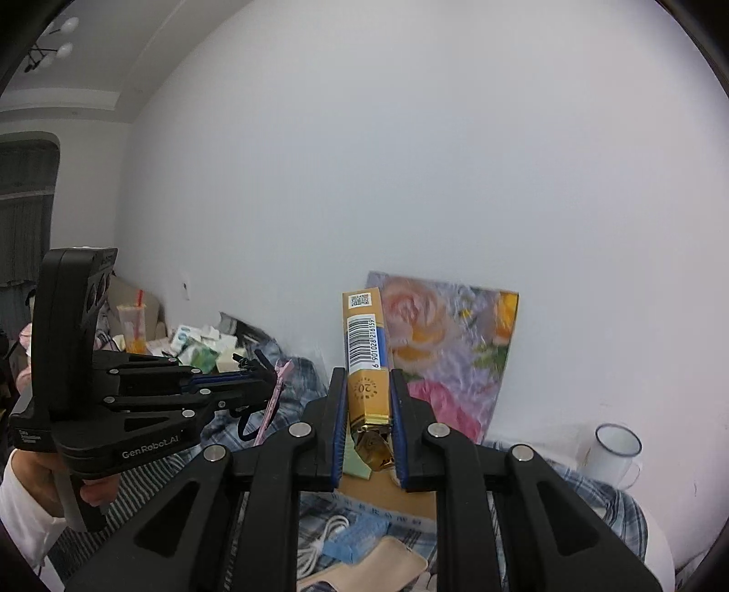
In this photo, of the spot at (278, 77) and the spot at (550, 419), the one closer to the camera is the spot at (550, 419).
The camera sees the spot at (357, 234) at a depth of 590 mm.
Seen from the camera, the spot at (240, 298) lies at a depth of 821 mm.
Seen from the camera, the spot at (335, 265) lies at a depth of 628 mm.
